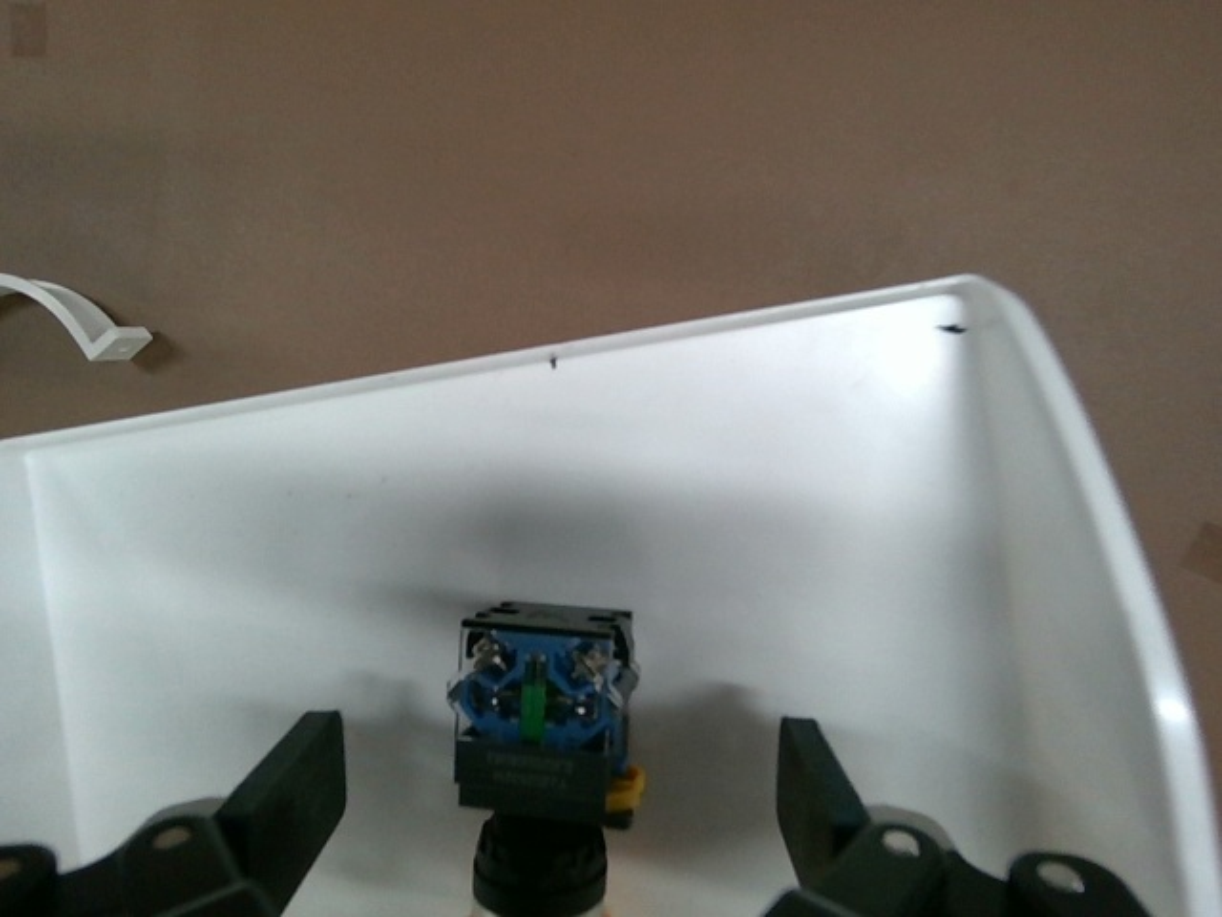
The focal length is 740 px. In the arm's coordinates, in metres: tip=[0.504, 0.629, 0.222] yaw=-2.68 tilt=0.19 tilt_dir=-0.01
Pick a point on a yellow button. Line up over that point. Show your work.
Yellow button: pixel (541, 711)
Going straight down, the gripper lands at: (567, 730)
Gap right in the picture ≈ -0.002 m
Gap up in the picture ≈ 0.010 m
Picture right, in the arm's axes = (cos(yaw), sin(yaw)) = (cos(-2.68), sin(-2.68)) = (-0.895, -0.445)
Picture up, in the arm's axes = (-sin(yaw), cos(yaw)) = (0.445, -0.895)
Move = gap right · picture right + gap up · picture up = -0.002 · (-0.895, -0.445) + 0.010 · (0.445, -0.895) = (0.006, -0.008) m
New position = tip + move = (0.504, 0.629) + (0.006, -0.008) = (0.510, 0.621) m
Distance to move = √(0.006² + (-0.008)²) = 0.010 m
Lined up already (within 0.02 m)? 0.010 < 0.02, so yes
